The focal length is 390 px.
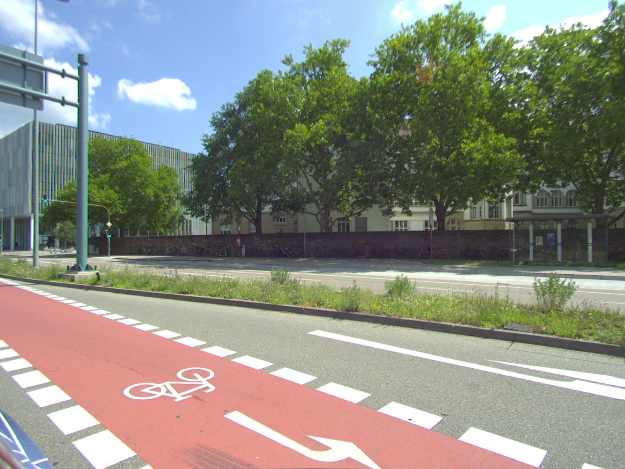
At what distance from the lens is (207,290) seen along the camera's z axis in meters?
10.1

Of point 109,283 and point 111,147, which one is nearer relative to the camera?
point 109,283

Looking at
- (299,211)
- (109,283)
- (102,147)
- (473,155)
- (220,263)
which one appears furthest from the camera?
(102,147)

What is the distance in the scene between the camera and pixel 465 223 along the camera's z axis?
5730 cm

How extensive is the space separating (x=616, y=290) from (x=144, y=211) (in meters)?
56.4

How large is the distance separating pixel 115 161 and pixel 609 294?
189 ft

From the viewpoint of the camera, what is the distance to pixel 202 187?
34377 mm

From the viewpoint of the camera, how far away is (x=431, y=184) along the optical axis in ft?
83.0

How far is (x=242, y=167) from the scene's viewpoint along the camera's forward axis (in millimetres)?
31132

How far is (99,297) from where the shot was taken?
33.0 ft

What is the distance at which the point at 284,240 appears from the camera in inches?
1434

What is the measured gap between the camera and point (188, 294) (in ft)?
31.2

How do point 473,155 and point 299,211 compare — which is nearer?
point 473,155

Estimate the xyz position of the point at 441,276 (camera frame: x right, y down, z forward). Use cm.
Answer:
(621, 195, 1872)

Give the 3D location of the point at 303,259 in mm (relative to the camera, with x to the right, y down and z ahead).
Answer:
(-789, 2110, 33577)

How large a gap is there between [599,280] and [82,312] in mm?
17768

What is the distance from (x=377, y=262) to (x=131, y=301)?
800 inches

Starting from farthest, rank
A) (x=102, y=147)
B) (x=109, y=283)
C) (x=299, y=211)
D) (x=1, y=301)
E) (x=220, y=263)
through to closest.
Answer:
(x=102, y=147)
(x=299, y=211)
(x=220, y=263)
(x=109, y=283)
(x=1, y=301)

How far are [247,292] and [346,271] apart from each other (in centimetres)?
1413

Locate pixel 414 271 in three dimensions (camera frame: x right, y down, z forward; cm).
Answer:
(557, 193, 2121)

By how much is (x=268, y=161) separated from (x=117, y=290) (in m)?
21.0

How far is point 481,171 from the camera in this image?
2258 centimetres

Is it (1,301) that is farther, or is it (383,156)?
(383,156)
